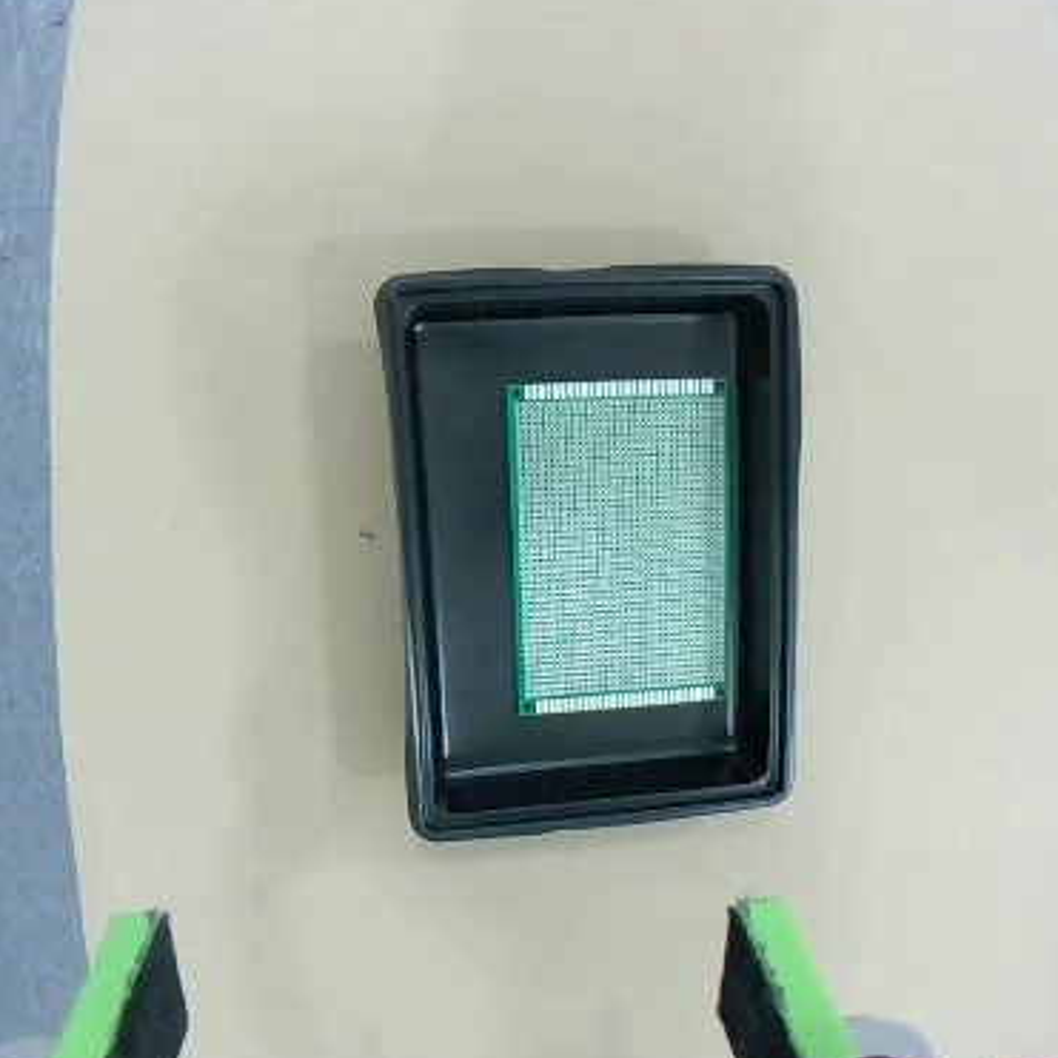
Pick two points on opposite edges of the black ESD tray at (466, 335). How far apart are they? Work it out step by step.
Actual span ≈ 13.1 cm
Edge pixels: (403, 559), (793, 532)
Span in pixels = √((793 − 403)² + (559 − 532)²) = 391 px
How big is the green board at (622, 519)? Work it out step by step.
Actual span ≈ 11.9 cm
Edge pixels: (617, 380), (629, 708)
Span in pixels = √((629 − 617)² + (708 − 380)²) = 328 px
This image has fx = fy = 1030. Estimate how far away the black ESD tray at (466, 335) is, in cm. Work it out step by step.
Depth = focal length × actual span / span in pixels = 1030 × 13.1 / 391 = 34.5 cm
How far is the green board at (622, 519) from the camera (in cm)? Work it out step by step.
Depth = focal length × actual span / span in pixels = 1030 × 11.9 / 328 = 37.4 cm
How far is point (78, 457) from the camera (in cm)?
34.0
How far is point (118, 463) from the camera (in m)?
0.341
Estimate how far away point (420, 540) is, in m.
0.321
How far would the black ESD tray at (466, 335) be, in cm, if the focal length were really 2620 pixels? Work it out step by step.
Depth = focal length × actual span / span in pixels = 2620 × 13.1 / 391 = 87.8 cm
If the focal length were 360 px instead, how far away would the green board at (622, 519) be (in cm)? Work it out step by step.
Depth = focal length × actual span / span in pixels = 360 × 11.9 / 328 = 13.1 cm
